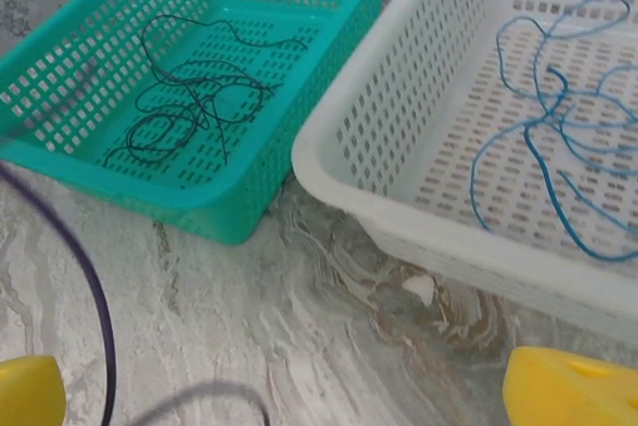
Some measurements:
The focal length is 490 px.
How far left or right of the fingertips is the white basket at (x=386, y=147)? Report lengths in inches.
2.9 in to the right
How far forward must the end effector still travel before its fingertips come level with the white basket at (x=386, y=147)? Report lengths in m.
about 0.242 m
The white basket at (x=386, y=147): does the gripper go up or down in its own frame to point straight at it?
down
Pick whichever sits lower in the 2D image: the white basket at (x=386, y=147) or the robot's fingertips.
the robot's fingertips
